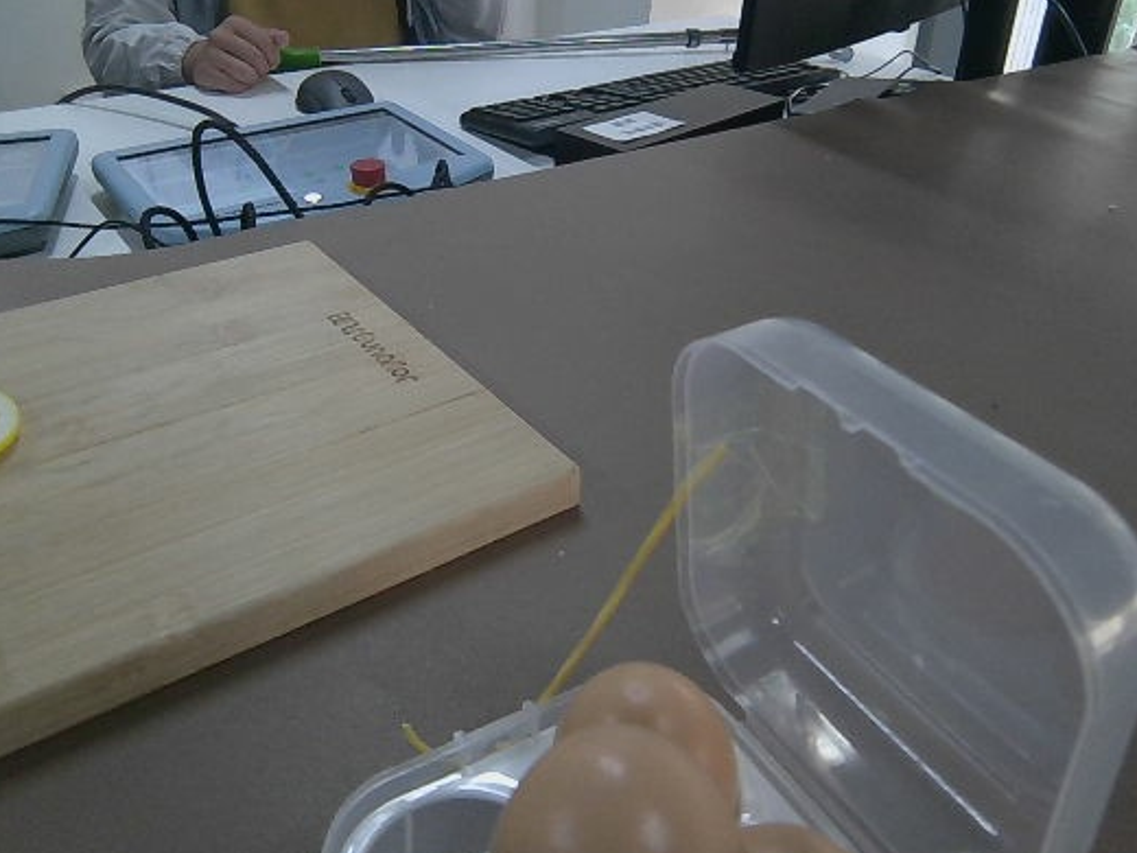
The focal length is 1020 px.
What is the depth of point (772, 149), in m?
0.71
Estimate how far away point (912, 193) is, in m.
0.65
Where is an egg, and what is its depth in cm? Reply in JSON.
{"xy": [615, 808], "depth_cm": 15.2}
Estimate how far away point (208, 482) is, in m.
0.35
